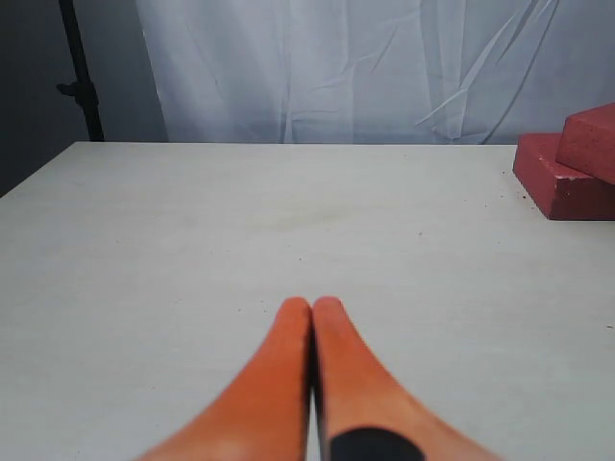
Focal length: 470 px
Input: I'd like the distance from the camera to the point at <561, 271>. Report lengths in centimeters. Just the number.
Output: 42.3
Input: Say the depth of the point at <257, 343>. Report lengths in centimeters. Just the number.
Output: 35.7
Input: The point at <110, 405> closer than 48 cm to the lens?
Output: yes
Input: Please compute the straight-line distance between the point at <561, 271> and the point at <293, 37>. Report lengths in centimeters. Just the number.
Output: 42.9
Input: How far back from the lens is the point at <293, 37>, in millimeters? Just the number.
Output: 634
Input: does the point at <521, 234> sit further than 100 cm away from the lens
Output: no
